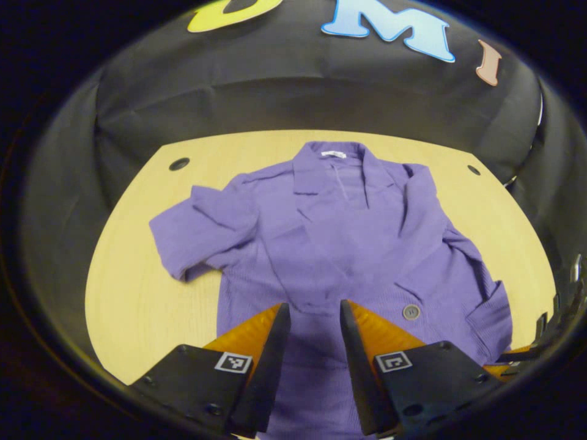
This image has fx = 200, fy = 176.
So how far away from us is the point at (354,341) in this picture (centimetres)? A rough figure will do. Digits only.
8
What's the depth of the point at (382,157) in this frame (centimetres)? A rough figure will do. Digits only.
43
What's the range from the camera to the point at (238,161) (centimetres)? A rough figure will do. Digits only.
42
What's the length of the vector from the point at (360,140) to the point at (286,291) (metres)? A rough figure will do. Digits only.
0.50
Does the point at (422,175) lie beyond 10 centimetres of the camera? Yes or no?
Yes.
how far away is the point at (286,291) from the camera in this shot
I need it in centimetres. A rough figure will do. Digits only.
21
